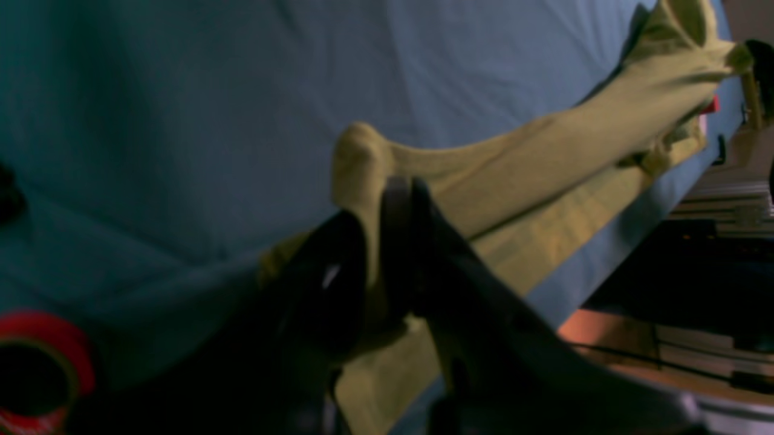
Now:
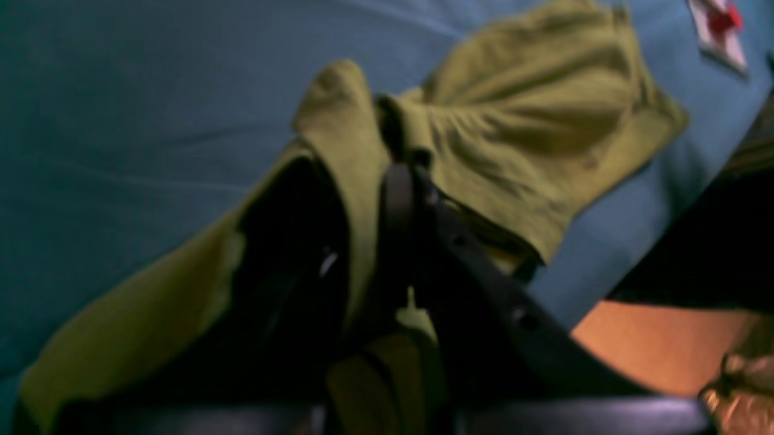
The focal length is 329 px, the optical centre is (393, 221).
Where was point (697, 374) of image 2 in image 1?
hidden
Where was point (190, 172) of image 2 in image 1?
[507, 87]
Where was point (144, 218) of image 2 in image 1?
[488, 107]
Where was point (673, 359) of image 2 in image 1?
hidden
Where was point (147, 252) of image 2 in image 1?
[487, 128]
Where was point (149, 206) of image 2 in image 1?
[490, 100]
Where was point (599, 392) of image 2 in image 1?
on the gripper
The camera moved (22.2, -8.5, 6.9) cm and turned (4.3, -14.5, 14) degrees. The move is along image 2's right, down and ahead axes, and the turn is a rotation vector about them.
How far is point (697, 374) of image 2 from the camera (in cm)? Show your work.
In image 1: hidden, so can't triangulate
Depth by eye ~ 127.0 cm
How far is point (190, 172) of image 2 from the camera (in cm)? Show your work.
In image 1: (507, 87)
Lens distortion: small
Corrected for the turn = (507, 87) rotated by (-4.3, 14.5, -14) degrees = (567, 65)
Shift in x = 567 - 190 = 377 px
Pixels from centre = 567 - 393 = 174 px
Depth = (focal length * move right - pixels from centre * move ahead) / shift = (329 * 22.2 - 174 * 6.9) / 377 = (7303.8 - 1200.6) / 377 = 6103.2 / 377 = 16.2 cm
